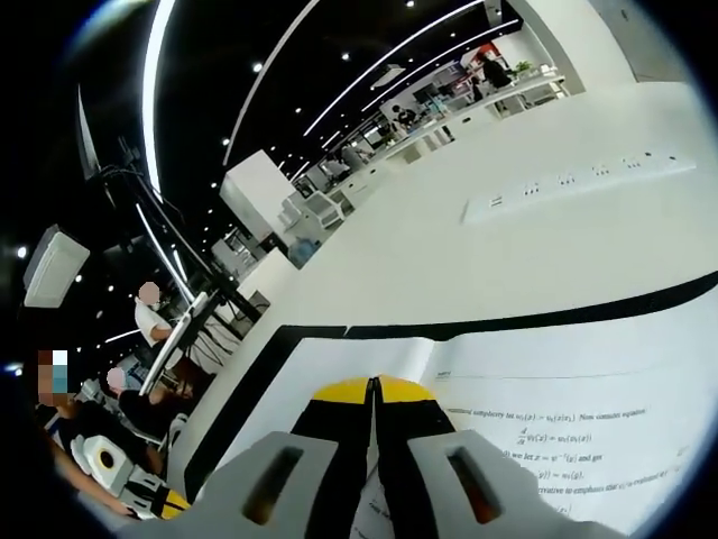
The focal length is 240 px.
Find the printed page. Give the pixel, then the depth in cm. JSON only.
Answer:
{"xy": [537, 417], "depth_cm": 5.7}

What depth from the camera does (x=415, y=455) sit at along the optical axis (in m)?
0.049

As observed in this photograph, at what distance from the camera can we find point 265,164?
4.023 m

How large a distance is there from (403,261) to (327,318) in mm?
108

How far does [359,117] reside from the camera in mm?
4930

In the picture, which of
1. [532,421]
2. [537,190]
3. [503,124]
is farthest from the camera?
[503,124]

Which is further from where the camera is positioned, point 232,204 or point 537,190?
point 232,204

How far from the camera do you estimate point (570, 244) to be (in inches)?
4.46

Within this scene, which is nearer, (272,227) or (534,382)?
(534,382)

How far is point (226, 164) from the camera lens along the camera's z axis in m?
3.673

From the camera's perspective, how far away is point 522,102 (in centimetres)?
234.1

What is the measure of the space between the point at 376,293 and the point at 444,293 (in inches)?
3.30

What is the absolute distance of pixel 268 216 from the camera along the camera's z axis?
13.003 feet

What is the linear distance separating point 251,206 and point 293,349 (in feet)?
14.318

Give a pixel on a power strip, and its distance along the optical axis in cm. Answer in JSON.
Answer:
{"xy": [561, 184], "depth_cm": 15.7}

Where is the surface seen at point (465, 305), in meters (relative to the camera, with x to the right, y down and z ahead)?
(0.063, 0.021, 0.147)

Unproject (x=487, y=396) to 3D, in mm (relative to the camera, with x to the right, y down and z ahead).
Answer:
(47, 49, 77)

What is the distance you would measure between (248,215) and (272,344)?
4567 mm

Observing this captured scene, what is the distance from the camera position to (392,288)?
0.226 m
